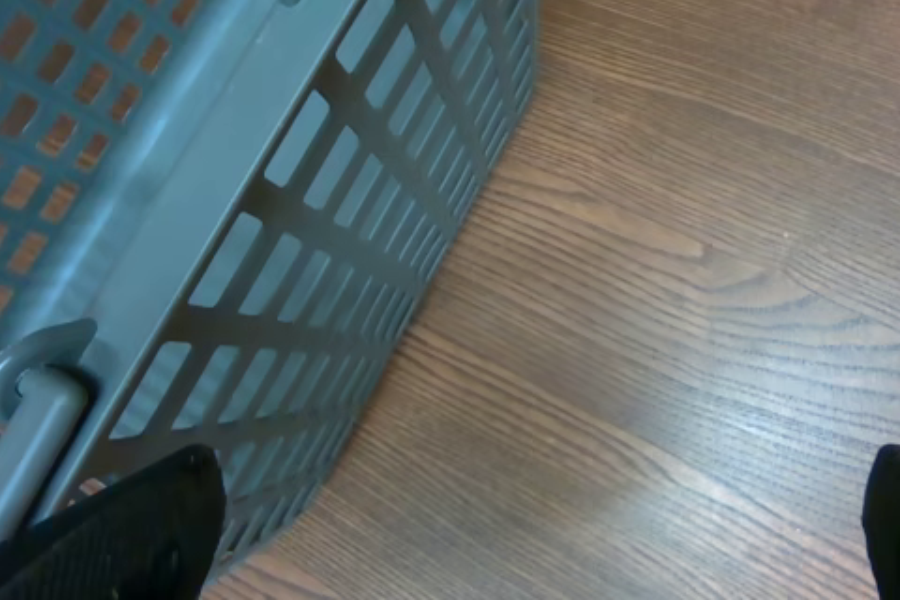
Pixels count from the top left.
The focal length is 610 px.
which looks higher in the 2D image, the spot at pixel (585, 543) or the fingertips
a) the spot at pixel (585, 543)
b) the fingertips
b
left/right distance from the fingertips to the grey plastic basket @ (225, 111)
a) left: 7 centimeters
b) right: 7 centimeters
a
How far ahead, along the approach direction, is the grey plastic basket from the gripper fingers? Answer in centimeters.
6 centimeters
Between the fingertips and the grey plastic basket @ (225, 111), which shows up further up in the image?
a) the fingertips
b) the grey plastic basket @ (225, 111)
b
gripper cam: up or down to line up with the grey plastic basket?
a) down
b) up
b
